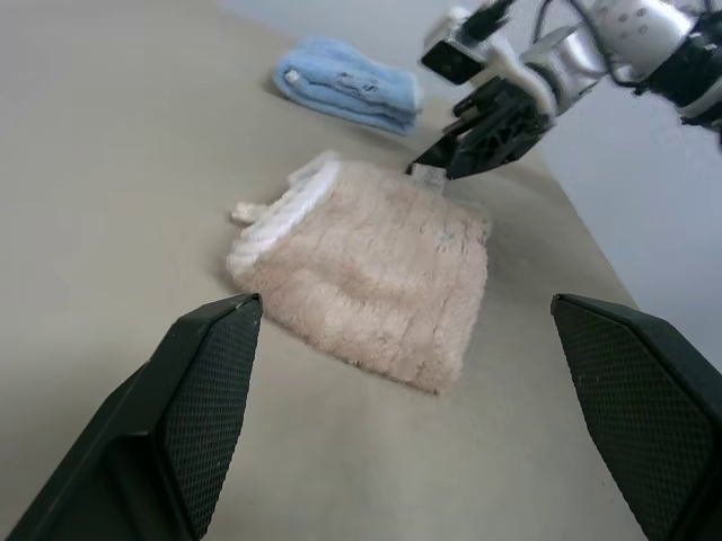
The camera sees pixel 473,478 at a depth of 17 cm.
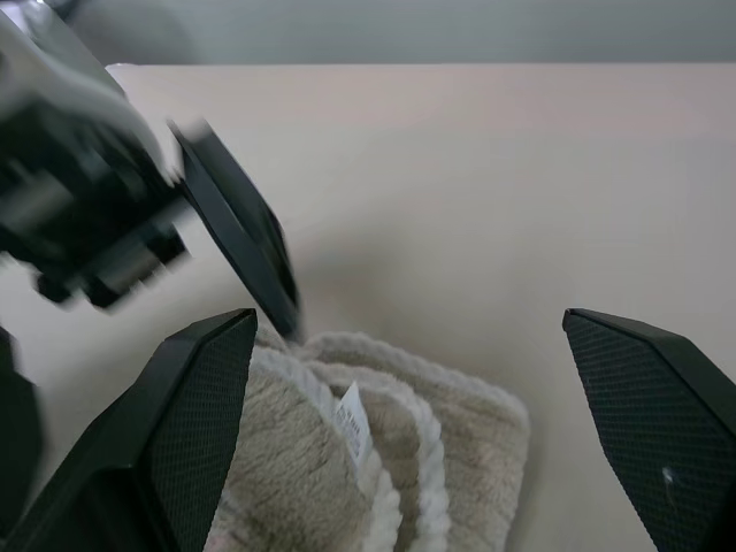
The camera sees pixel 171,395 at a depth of 6 cm.
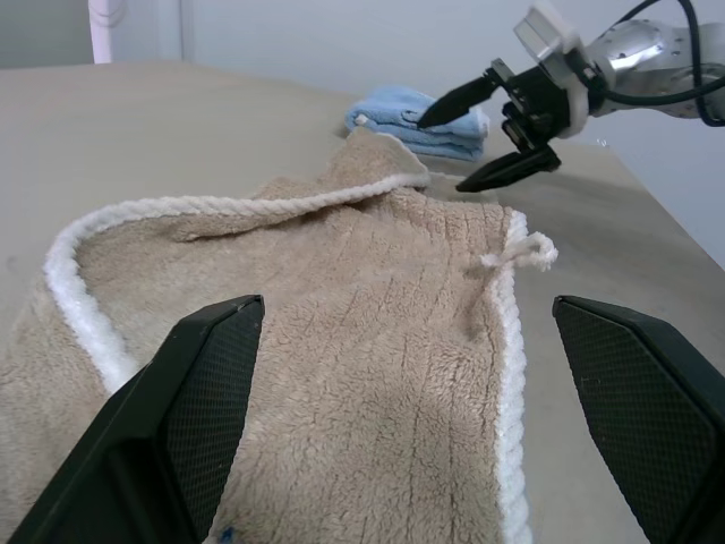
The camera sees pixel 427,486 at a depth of 13 cm.
